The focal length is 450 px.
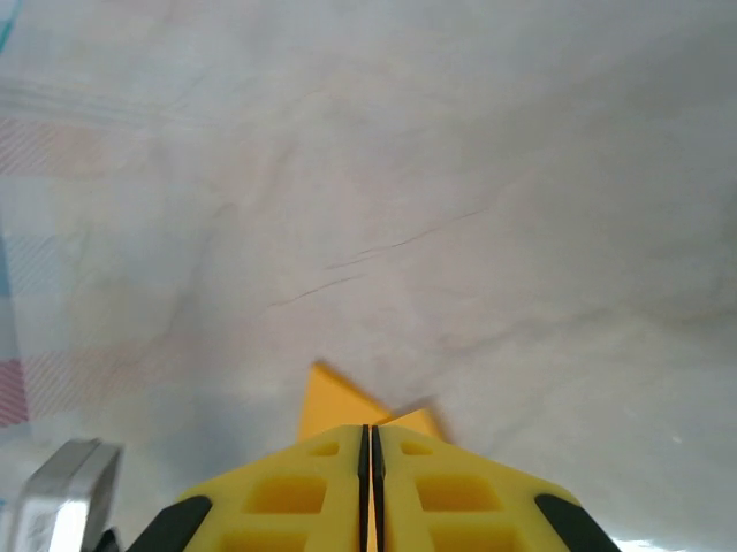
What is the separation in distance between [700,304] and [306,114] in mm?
150

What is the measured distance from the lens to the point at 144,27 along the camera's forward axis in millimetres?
273

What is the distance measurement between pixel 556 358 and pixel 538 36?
0.090 metres

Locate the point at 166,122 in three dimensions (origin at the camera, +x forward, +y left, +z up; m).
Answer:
(0.266, 0.116, 0.092)

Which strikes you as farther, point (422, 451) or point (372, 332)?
point (372, 332)

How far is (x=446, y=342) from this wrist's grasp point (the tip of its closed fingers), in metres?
0.067

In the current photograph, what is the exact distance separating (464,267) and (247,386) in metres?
0.143

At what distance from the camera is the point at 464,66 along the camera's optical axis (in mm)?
138

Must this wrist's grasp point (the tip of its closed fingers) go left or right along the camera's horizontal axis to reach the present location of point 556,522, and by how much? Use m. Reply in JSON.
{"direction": "right", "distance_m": 0.023}

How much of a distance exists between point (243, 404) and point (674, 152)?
214 mm

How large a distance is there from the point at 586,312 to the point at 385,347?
7.3cm

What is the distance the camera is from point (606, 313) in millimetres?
119

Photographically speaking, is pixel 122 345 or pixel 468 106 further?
pixel 122 345

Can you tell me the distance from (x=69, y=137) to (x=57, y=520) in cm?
32.3

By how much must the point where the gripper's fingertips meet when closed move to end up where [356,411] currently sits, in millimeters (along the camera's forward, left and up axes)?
(90, 4, -19)

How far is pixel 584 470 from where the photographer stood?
0.413 feet

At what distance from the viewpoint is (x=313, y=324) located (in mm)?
196

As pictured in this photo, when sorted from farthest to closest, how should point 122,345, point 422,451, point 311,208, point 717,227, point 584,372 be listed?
1. point 122,345
2. point 311,208
3. point 584,372
4. point 717,227
5. point 422,451

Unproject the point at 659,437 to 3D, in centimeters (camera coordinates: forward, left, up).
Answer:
(11.3, -7.5, -4.0)

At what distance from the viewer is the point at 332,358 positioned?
190mm

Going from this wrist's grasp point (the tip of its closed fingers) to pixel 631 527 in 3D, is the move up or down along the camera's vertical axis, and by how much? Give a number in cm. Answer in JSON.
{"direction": "down", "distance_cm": 3.1}

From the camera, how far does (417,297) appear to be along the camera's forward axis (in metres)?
0.158

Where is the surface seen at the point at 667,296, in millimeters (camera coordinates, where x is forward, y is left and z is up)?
(109, -74, -4)

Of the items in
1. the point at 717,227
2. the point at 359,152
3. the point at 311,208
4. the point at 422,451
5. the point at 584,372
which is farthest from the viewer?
the point at 311,208

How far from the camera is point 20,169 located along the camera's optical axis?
1.637ft

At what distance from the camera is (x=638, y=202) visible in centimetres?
11.1

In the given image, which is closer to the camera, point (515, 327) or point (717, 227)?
point (717, 227)
